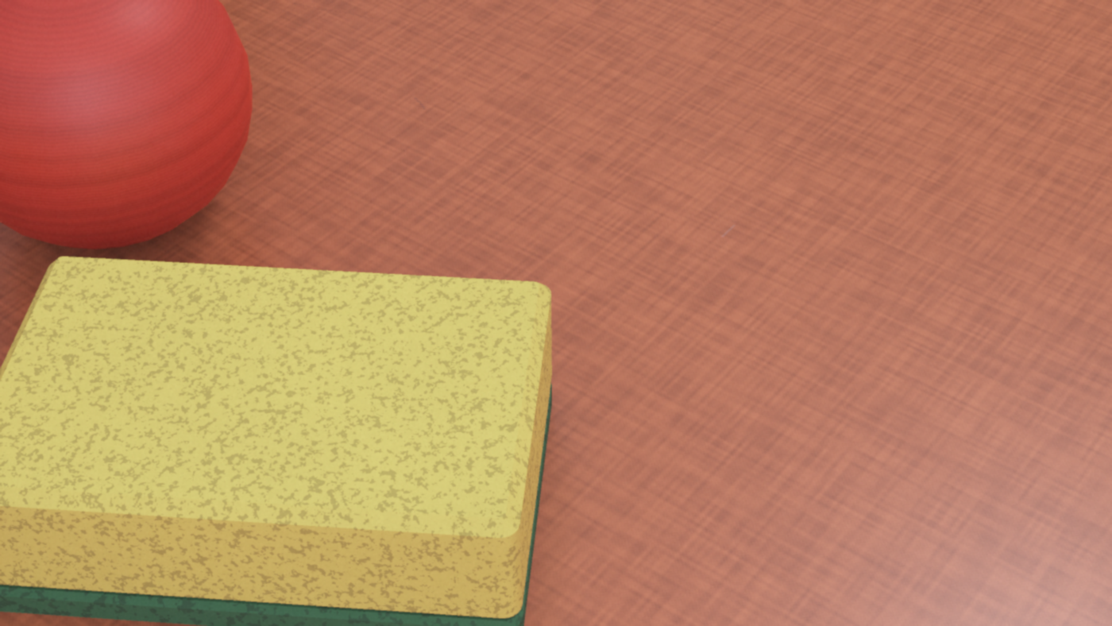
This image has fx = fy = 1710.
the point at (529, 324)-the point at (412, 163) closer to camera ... The point at (529, 324)
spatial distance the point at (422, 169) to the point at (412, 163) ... 3 mm
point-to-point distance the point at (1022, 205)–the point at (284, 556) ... 173 mm
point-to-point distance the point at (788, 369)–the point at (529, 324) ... 58 mm
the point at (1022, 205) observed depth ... 346 mm
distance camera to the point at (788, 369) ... 311 mm
